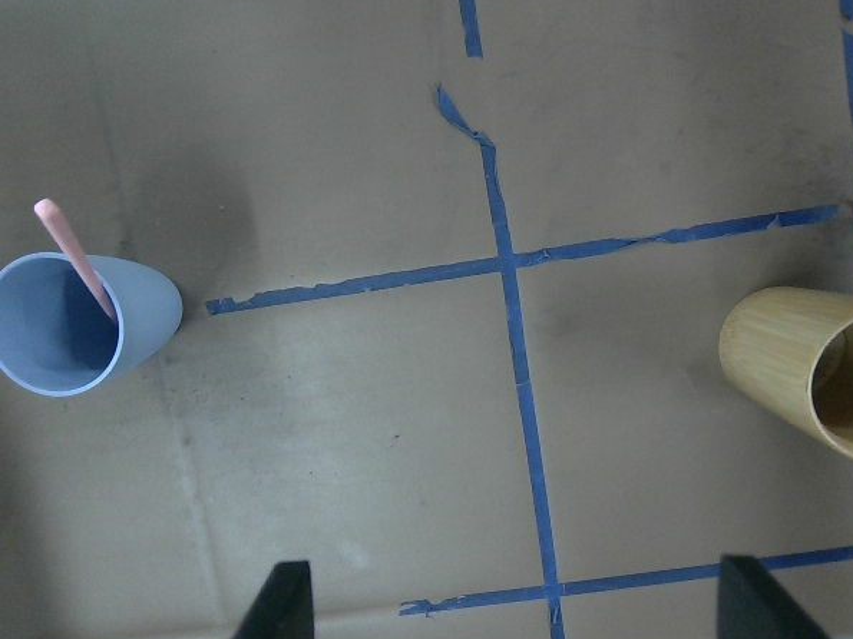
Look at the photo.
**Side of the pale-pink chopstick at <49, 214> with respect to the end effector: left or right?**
Left.

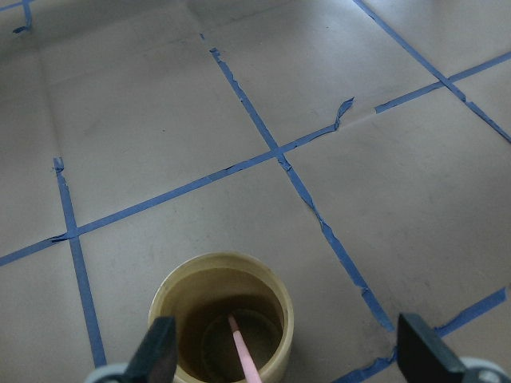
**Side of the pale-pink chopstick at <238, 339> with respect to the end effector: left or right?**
Left.

